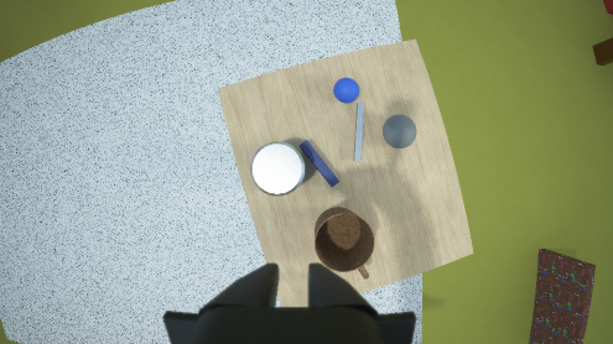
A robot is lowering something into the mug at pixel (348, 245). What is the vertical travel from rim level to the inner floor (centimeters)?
10.1
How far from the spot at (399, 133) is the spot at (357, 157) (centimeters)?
8.2
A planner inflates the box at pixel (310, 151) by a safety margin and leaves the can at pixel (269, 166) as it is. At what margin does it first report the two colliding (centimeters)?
0.7
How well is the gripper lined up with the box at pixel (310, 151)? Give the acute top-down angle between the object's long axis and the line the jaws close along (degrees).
52
